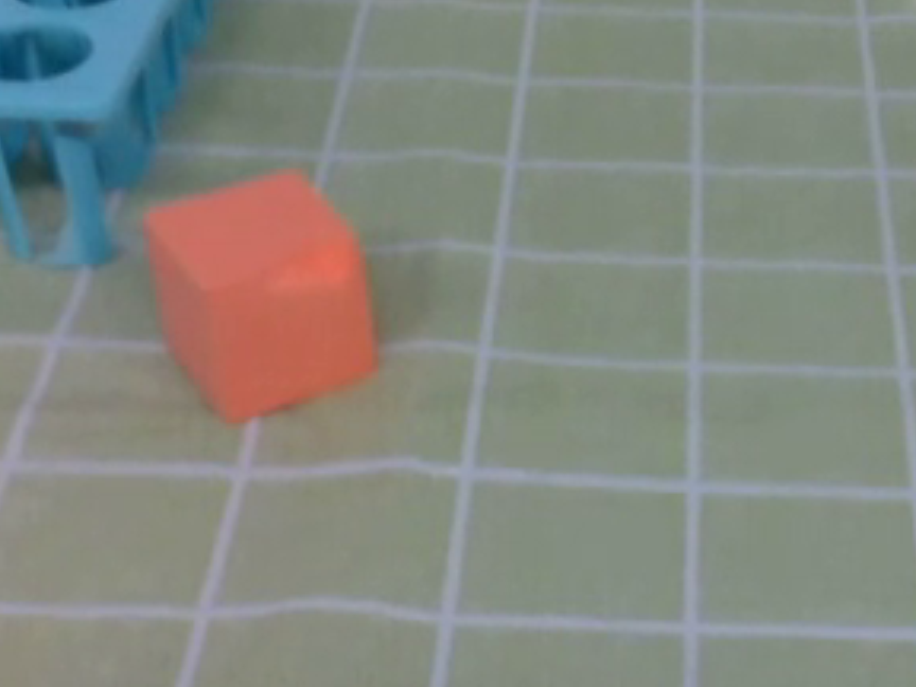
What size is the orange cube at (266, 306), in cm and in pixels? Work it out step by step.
Real size ≈ 4.8 cm
Edge pixels: (233, 185), (293, 402)
Apparent size = √((293 - 233)² + (402 - 185)²) = 225 px
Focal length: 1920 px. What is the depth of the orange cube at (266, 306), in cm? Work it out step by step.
Depth = focal length × real size / apparent size = 1920 × 4.8 / 225 = 41.0 cm
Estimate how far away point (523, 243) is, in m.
0.458
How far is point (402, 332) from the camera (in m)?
0.432
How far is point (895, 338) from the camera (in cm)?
43.9
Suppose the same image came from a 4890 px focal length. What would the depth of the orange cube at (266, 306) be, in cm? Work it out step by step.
Depth = focal length × real size / apparent size = 4890 × 4.8 / 225 = 104.3 cm
